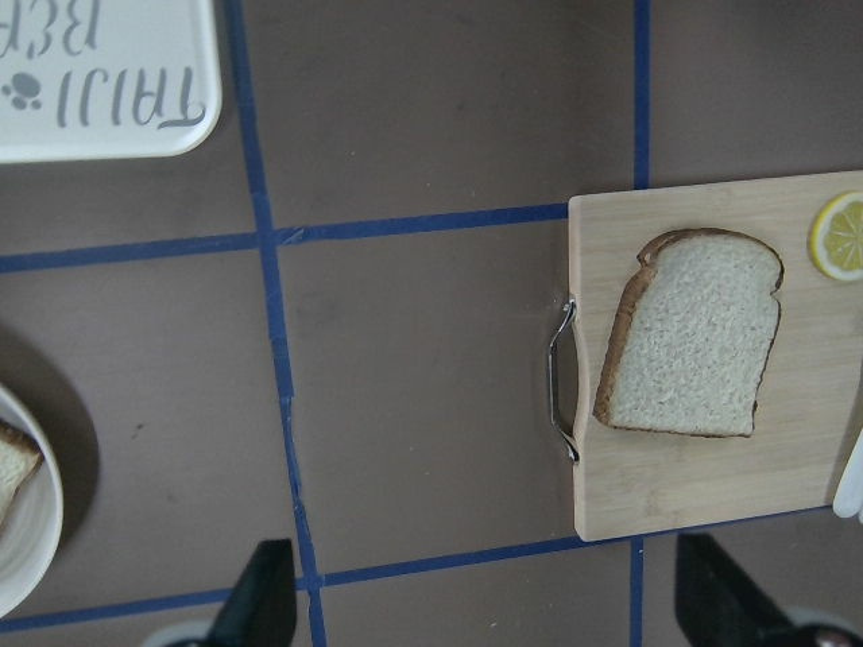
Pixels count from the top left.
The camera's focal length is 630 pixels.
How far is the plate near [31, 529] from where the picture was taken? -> 0.397 m
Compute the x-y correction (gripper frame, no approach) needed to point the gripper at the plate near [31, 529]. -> left 0.269 m, then down 0.099 m
